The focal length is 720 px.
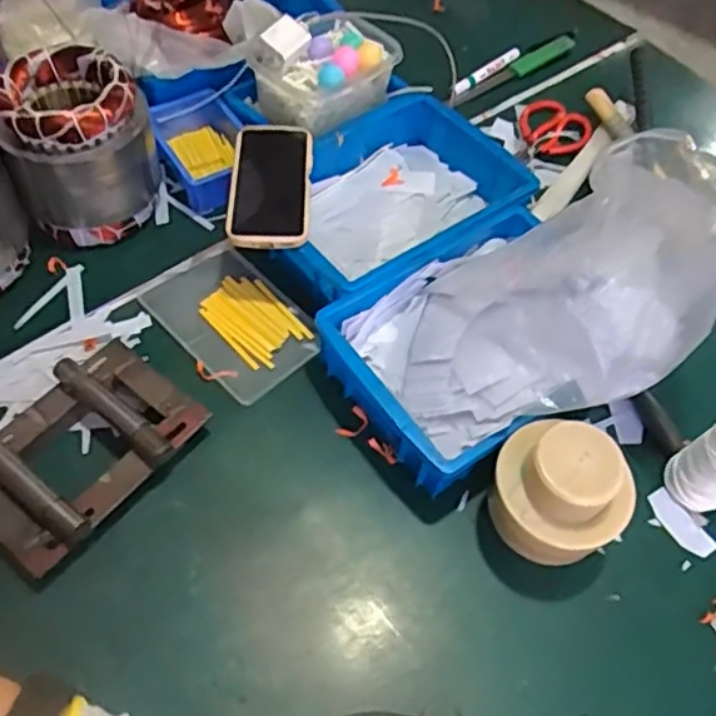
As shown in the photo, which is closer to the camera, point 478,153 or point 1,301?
point 1,301

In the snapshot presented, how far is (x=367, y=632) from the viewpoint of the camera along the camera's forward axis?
60.8cm

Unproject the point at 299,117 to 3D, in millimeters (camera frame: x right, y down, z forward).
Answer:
(-66, -275, 825)

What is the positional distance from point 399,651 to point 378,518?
11.5 centimetres

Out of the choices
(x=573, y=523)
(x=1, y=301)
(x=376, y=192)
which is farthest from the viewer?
(x=376, y=192)

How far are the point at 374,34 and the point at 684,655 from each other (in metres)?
0.76

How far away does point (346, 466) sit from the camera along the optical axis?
0.69 meters

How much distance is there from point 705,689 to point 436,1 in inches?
39.80

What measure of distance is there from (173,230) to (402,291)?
28.9 cm

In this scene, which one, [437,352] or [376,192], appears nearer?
[437,352]

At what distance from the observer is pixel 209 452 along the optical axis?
69.7 cm

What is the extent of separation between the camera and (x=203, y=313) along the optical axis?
0.77m

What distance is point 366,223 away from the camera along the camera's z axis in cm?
81.6

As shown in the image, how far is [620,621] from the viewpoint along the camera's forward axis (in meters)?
0.63

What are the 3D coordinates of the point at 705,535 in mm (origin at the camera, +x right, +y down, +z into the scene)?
(323, 165, 671)

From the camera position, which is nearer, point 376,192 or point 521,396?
point 521,396

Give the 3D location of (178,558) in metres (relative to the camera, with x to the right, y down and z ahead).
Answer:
(-0.158, 0.176, 0.634)

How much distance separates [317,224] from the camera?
80.3 centimetres

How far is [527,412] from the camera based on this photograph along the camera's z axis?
630 mm

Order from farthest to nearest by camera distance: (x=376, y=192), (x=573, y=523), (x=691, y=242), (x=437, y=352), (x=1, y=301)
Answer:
1. (x=376, y=192)
2. (x=1, y=301)
3. (x=437, y=352)
4. (x=573, y=523)
5. (x=691, y=242)

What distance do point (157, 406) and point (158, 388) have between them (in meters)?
0.02

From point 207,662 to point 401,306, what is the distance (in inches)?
14.79

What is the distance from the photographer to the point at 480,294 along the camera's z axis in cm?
69.5
